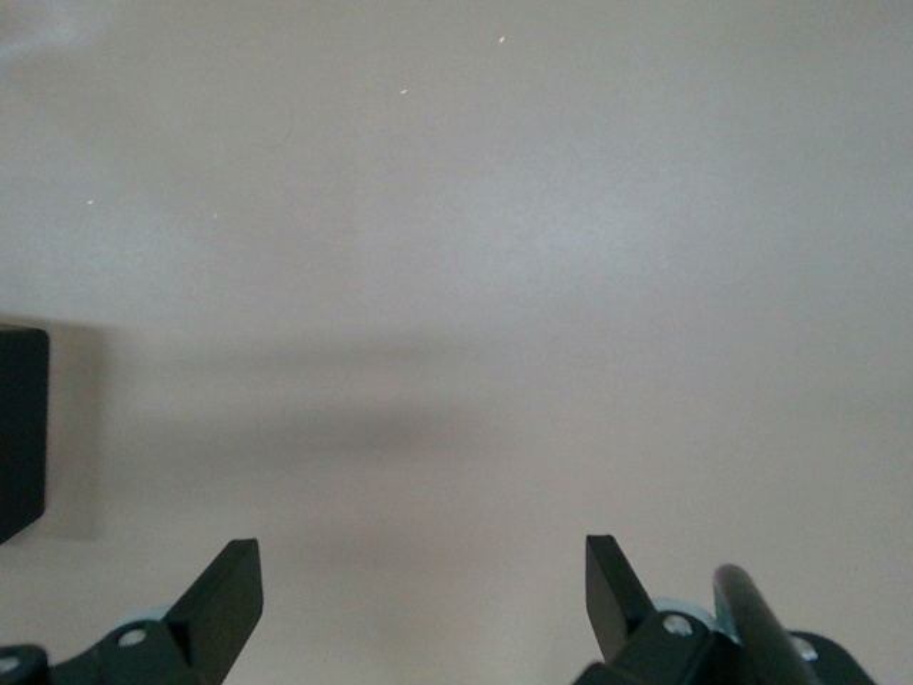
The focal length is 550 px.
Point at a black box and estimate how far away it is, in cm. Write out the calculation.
Position in the image: (23, 346)
Edges: (24, 328), (24, 527)
Apparent span = 527 − 328 = 199 px
Actual span ≈ 22.1 cm
Distance from the camera = focal length × actual span ÷ apparent span = 550 × 22.1 ÷ 199 = 61.1 cm
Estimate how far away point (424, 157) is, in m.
0.579
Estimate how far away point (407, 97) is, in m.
0.572
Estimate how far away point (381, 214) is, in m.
0.588
